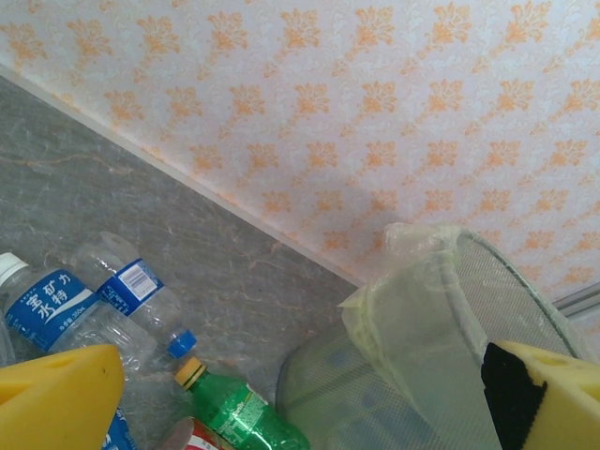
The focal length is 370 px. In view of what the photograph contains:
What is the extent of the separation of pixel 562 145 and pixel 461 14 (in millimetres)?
268

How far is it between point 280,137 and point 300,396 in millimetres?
370

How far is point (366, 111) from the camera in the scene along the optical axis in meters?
0.542

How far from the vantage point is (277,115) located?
553 millimetres

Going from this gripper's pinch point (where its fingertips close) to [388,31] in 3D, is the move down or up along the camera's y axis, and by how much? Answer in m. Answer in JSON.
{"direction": "up", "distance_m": 0.284}

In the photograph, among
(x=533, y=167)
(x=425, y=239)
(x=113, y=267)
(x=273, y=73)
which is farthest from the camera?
(x=533, y=167)

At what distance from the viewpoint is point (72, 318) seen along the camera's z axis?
1.042ft

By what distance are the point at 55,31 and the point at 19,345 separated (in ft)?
1.337

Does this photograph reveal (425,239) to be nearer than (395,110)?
Yes

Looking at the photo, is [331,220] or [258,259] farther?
[331,220]

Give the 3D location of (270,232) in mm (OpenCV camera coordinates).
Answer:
(-45, 11, 668)

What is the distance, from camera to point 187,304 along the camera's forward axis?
0.469 m

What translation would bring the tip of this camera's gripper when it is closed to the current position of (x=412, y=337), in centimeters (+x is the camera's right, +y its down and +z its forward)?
(9.8, 6.0, 22.0)

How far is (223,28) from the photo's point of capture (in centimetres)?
47.7

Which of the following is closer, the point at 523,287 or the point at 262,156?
the point at 523,287

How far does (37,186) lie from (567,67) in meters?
0.686

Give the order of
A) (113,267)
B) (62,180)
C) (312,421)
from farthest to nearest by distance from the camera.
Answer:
1. (62,180)
2. (312,421)
3. (113,267)

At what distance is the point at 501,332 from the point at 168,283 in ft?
1.440

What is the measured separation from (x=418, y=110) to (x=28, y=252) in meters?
0.523

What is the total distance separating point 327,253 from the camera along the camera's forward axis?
731 millimetres

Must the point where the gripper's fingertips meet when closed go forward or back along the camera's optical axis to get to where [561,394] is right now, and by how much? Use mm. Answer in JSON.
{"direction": "back", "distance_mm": 27}

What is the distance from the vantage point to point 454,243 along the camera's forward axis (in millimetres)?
342

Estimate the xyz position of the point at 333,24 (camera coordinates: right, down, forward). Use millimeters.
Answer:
(48, -256, 467)

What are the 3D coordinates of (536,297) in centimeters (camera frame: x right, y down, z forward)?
(30.5, 9.1, 46.2)

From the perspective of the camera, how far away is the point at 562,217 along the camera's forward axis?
0.646 meters

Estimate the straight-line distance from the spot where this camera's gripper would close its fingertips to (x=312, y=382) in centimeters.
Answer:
37.0

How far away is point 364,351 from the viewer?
1.194 ft
